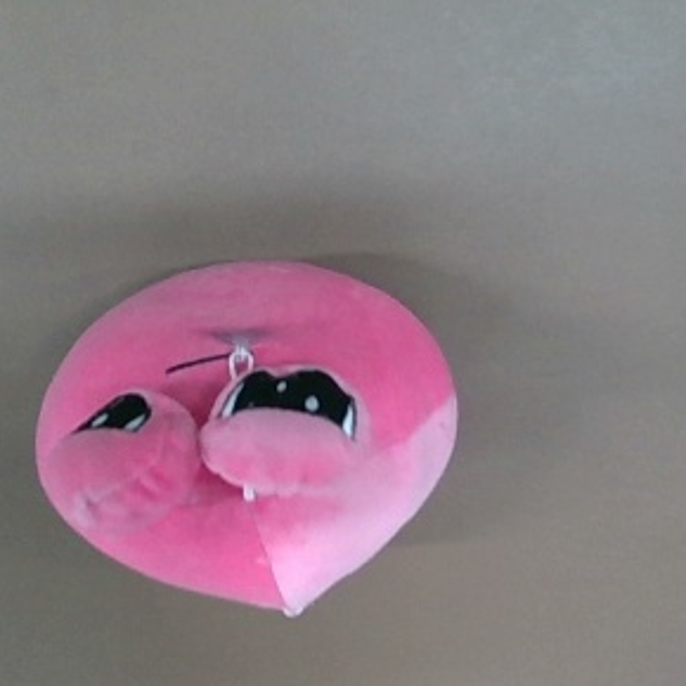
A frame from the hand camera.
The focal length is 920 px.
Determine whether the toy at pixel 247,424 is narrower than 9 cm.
No

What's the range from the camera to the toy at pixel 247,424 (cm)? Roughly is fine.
31 cm

